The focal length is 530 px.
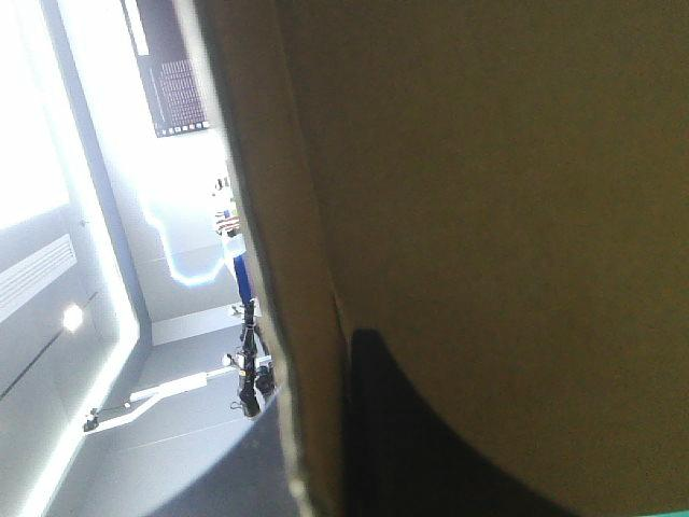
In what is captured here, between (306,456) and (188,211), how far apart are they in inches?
141.70

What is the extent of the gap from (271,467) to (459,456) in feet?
0.081

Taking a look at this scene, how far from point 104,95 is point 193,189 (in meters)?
0.751

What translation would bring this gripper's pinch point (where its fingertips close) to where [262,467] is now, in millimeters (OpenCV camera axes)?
(-12, -1, -52)

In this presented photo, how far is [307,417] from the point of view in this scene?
8.2cm

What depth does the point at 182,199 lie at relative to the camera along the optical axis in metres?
3.493

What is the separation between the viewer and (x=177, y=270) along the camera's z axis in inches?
142.76

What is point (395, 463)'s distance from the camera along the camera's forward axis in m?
0.069

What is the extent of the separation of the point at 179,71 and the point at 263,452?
10.139 ft

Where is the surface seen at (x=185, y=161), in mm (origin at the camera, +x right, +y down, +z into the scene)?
(-989, -455, 3418)

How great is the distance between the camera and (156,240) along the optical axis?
11.621 ft

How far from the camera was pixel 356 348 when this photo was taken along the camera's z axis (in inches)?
4.18

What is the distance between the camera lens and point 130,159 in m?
3.355

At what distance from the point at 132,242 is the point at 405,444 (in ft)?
12.131

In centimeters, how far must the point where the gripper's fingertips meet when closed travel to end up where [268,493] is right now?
5.9

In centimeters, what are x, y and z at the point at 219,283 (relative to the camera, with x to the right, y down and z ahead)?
(-85.0, 36.4, 374.0)

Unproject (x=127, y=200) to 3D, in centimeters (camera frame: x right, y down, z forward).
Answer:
(-136.0, -20.0, 342.5)

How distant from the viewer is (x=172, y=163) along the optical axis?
340.9cm

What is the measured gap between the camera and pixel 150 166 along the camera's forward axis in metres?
3.388
